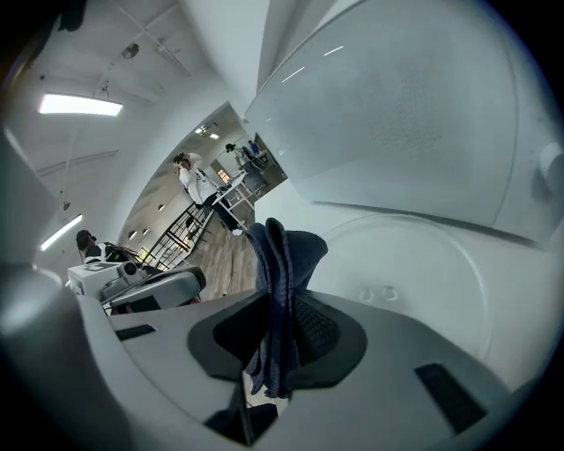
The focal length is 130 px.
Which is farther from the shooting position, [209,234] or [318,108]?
[209,234]

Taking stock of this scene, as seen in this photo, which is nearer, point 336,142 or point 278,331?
point 278,331

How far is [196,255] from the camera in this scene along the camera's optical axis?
3.014 meters

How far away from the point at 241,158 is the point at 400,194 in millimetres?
4244

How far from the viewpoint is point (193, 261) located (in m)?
2.901

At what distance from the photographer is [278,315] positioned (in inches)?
3.46

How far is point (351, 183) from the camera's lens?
0.639ft

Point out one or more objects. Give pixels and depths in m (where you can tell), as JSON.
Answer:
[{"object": "cloth", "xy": [282, 260], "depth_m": 0.097}, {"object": "plate", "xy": [423, 281]}]

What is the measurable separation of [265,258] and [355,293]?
126mm

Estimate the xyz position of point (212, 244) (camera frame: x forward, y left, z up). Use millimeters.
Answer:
(2861, 1604, -482)

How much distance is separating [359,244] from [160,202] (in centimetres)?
614.6

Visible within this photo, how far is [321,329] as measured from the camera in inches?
2.46

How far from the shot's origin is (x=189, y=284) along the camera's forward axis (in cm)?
9.3

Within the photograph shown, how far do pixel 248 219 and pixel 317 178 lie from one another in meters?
2.376

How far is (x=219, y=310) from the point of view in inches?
2.54

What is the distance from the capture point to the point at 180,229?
3.665 meters

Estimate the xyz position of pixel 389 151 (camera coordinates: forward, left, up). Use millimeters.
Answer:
(116, -121, 83)
